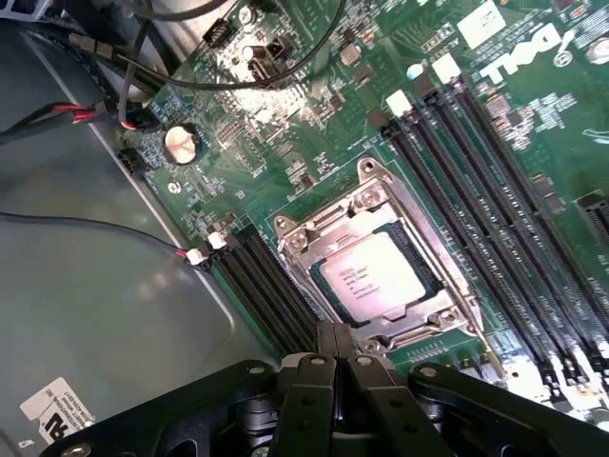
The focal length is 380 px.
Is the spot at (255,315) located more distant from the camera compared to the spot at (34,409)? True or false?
True
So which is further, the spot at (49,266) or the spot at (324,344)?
spot at (49,266)
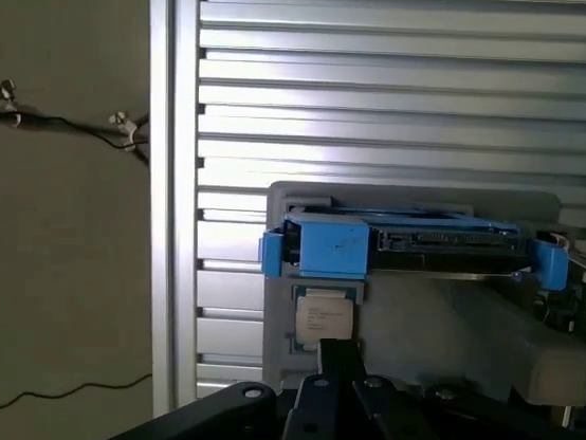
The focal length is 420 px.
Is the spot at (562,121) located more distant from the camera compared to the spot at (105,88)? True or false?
False
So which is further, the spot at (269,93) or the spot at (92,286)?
spot at (92,286)
